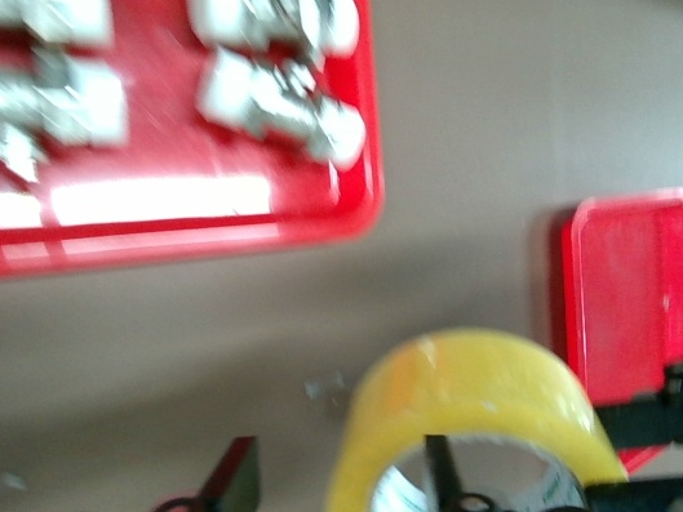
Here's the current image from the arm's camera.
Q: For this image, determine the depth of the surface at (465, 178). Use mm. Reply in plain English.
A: Looking through the camera, the surface at (465, 178) is about 463 millimeters away.
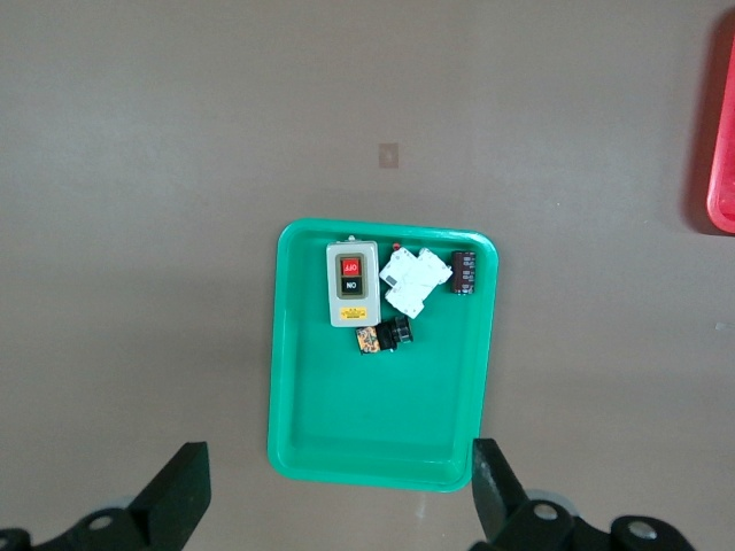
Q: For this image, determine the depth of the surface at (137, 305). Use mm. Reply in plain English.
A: Looking through the camera, the surface at (137, 305) is about 577 millimeters away.
